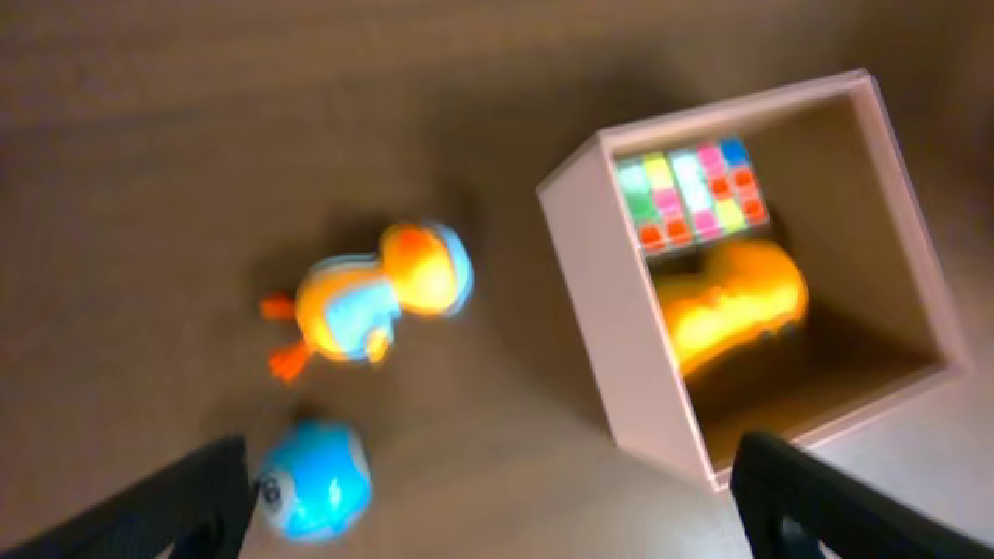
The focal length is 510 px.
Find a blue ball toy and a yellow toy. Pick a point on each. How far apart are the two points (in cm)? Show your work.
Blue ball toy: at (316, 488), depth ≈ 25.0 cm
Yellow toy: at (733, 303), depth ≈ 30.4 cm
Difference in the image plane ≈ 25.0 cm
Depth difference = 30.4 - 25.0 = 5.4 cm
Straight-line distance = √(difference in the image plane² + depth difference²) = √(25.0² + 5.4²) = 25.6 cm
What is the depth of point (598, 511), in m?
0.34
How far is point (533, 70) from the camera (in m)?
0.36
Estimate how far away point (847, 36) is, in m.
0.43
